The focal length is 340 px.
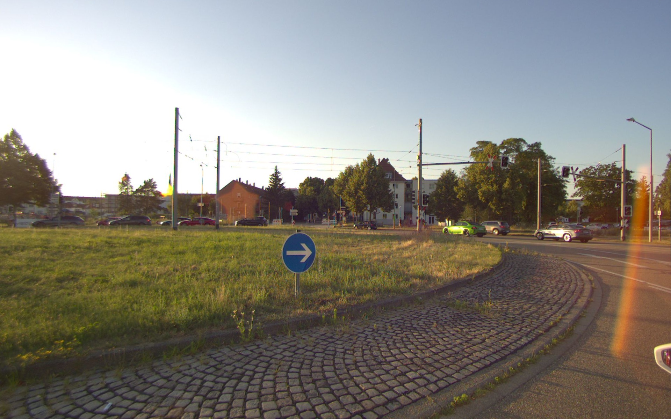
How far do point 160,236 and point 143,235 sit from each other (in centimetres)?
66

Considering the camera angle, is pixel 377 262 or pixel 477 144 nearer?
pixel 377 262

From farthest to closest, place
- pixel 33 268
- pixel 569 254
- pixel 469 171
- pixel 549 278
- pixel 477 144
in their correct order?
1. pixel 477 144
2. pixel 469 171
3. pixel 569 254
4. pixel 549 278
5. pixel 33 268

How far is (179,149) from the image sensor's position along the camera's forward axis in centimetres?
2491

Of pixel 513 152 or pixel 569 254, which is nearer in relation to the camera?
pixel 569 254

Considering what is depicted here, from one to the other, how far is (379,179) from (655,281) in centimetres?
4907

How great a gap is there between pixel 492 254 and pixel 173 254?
9582 mm

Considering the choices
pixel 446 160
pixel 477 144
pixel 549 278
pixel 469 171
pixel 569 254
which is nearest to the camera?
pixel 549 278

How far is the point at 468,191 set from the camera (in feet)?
157

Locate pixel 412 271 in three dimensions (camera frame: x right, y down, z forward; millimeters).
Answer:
(1652, 1254, 7584)

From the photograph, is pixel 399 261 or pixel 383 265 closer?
pixel 383 265

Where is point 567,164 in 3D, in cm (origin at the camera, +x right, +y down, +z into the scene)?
(2023, -403, 3031)

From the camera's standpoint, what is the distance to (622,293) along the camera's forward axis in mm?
6798

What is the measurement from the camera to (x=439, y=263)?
28.9ft

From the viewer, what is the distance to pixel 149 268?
6.86 m

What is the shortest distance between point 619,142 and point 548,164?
1664 cm

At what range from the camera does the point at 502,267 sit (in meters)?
9.14

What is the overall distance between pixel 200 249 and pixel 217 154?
84.2ft

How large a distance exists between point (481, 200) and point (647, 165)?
19212 millimetres

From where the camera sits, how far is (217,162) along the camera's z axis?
33.3 meters

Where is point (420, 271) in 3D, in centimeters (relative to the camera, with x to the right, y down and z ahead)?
(176, 122, 737)

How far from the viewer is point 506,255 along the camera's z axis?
1232 cm

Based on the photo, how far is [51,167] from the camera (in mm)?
50934
